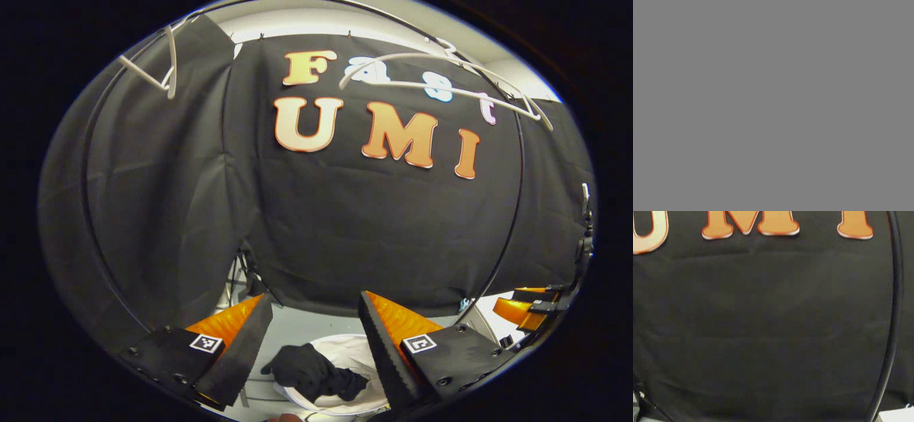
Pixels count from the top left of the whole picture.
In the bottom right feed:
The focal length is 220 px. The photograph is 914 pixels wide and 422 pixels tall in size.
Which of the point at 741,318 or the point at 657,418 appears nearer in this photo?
the point at 741,318

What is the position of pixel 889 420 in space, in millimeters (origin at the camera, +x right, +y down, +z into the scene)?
(348, 307, 479)

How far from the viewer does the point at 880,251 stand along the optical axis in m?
0.847

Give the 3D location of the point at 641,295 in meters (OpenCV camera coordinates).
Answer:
(-0.606, -0.126, 0.870)

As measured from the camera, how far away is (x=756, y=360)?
3.278 ft

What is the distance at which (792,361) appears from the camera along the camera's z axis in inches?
39.94

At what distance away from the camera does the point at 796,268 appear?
856 millimetres

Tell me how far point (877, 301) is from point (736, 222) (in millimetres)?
718

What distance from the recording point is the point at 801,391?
1086 mm

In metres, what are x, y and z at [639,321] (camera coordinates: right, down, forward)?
(-0.656, 0.018, 0.919)

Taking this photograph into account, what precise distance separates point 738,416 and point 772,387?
0.329 metres

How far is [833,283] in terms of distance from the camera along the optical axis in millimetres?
885

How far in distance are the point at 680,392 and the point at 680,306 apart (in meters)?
0.585

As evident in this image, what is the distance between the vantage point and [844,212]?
790 millimetres

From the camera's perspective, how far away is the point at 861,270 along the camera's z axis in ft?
2.864

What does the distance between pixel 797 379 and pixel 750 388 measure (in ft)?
0.814

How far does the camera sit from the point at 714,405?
1.112 metres

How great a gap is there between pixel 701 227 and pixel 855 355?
3.154ft

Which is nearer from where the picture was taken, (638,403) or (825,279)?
(825,279)

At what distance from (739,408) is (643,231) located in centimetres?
116.3

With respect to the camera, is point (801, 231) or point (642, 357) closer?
point (801, 231)
